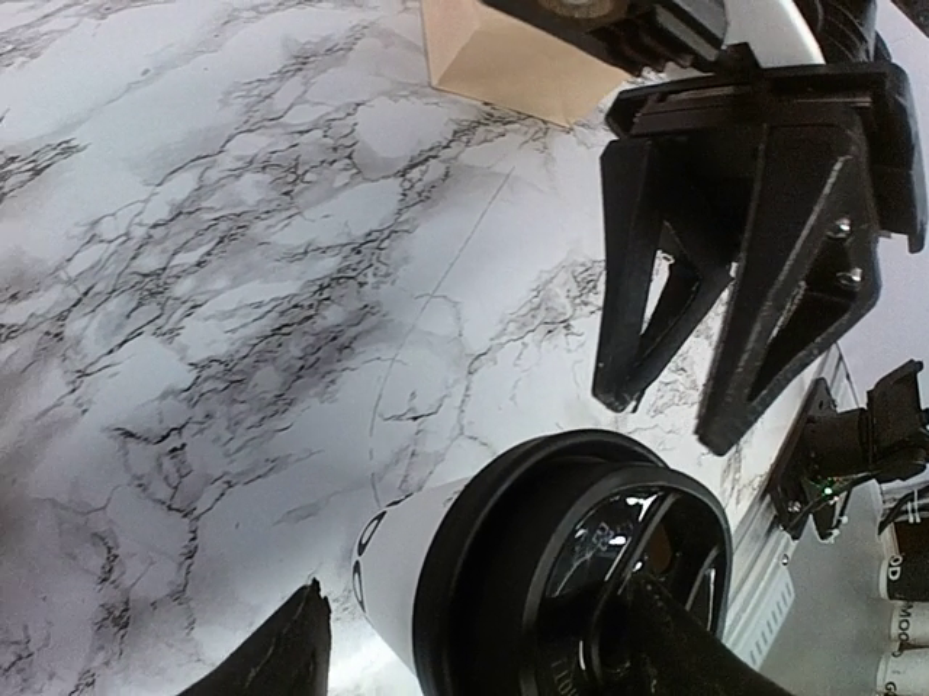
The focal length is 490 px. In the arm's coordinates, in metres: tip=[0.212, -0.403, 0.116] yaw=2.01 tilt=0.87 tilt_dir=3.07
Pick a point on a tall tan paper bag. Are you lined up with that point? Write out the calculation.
Tall tan paper bag: at (488, 57)
Where the gripper would land if it went straight down: (478, 612)
Gap right in the image ≈ 0.051 m
Gap up in the image ≈ 0.269 m
Image right, in the arm's axes = (cos(yaw), sin(yaw)) = (cos(2.01), sin(2.01)) = (-0.425, 0.905)
Image up, in the arm's axes = (-sin(yaw), cos(yaw)) = (-0.905, -0.425)
Move = gap right × image right + gap up × image up = 0.051 × (-0.425, 0.905) + 0.269 × (-0.905, -0.425) = (-0.265, -0.068) m
Target = tip + move = (0.212, -0.403) + (-0.265, -0.068) = (-0.053, -0.471) m
Distance to move = √((-0.265)² + (-0.068)²) = 0.274 m
Lined up (within 0.02 m)? 0.274 ≥ 0.02, so no
